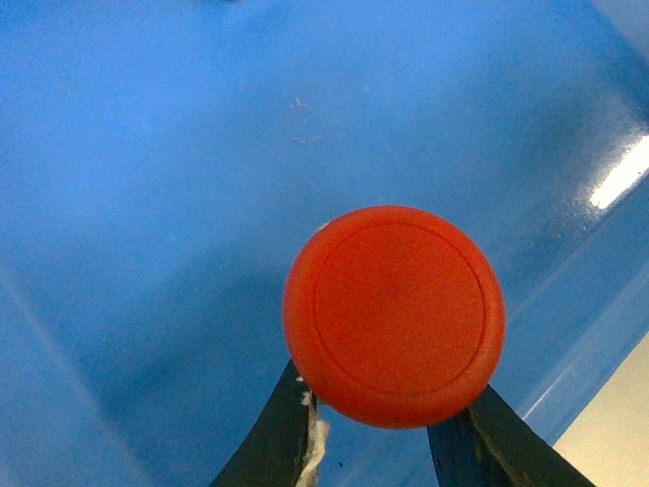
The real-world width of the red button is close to 0.04 metres.
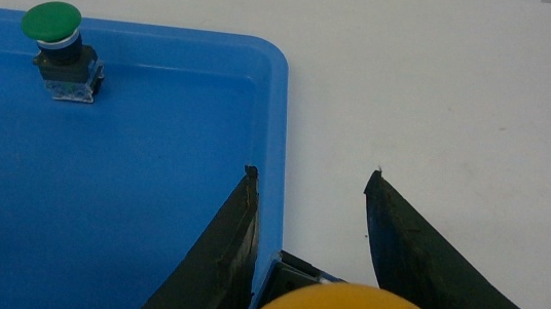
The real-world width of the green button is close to 0.04 metres.
